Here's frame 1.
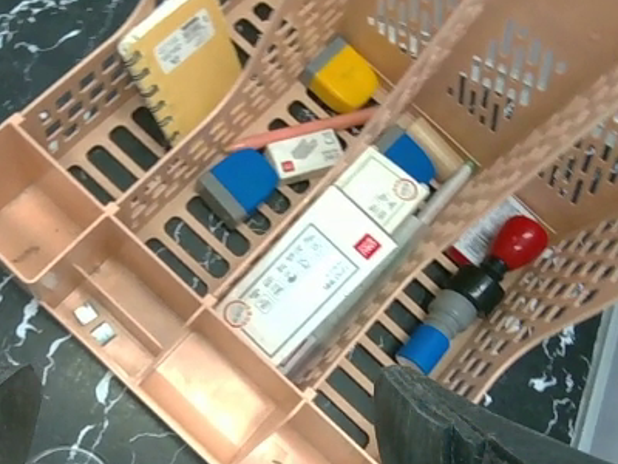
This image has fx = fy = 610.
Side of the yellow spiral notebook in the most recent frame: left.
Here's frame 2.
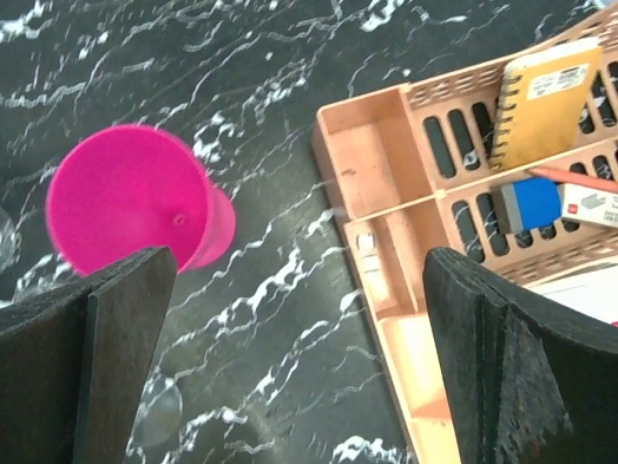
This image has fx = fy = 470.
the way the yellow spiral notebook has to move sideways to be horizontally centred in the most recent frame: left.
